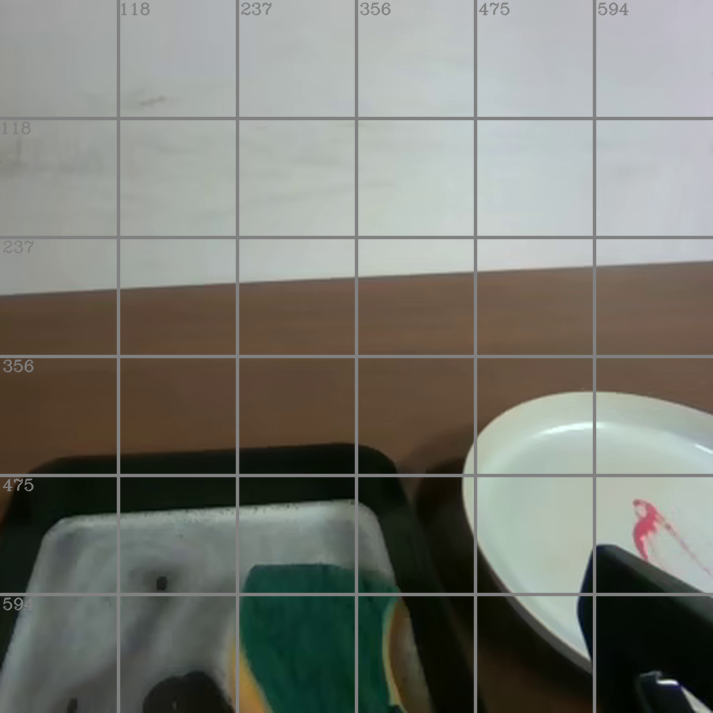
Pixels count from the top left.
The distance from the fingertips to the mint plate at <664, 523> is 31.1 cm.
